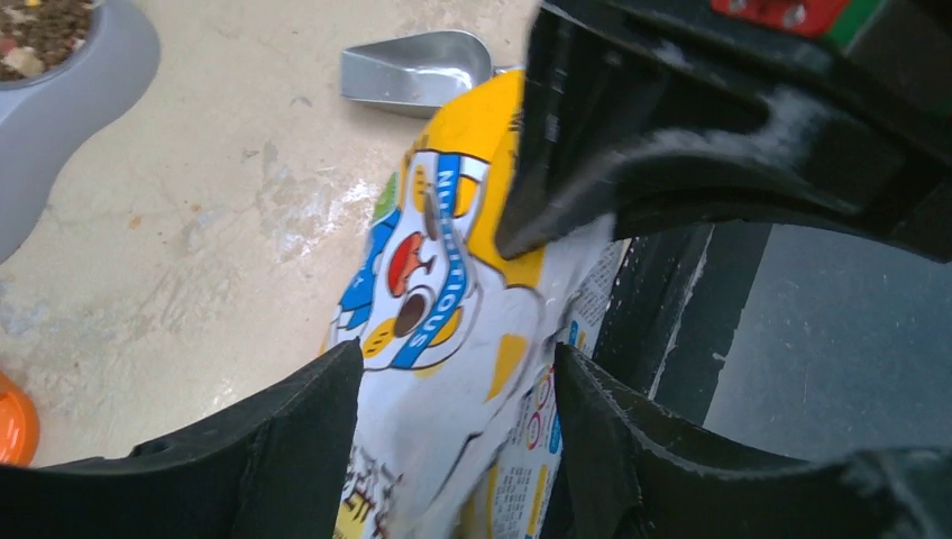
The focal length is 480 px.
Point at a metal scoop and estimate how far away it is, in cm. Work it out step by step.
Location: (404, 73)
Endpoints: (340, 91), (492, 62)
Apparent size = sqrt((492 - 340)^2 + (91 - 62)^2) = 155 px
Physical size: about 14.2 cm
Distance = focal length * physical size / apparent size = 480 * 14.2 / 155 = 44.0 cm
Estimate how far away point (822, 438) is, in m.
0.40
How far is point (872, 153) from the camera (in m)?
0.07
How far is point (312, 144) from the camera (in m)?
0.44
